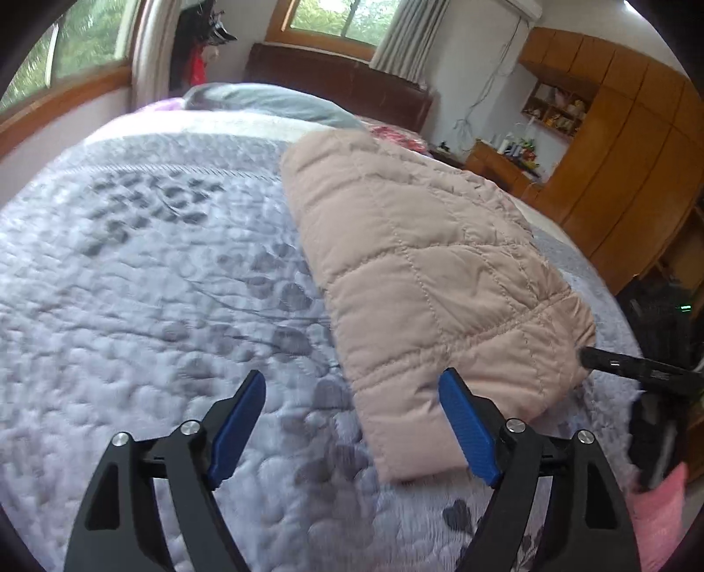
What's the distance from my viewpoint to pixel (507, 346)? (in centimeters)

approximately 12 cm

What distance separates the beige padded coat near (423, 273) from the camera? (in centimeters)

approximately 13 cm

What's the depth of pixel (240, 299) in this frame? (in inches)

approximately 7 in

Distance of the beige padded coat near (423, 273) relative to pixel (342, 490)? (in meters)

approximately 0.12 m

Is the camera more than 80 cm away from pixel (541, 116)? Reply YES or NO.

YES

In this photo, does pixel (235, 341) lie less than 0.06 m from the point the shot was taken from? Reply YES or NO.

NO

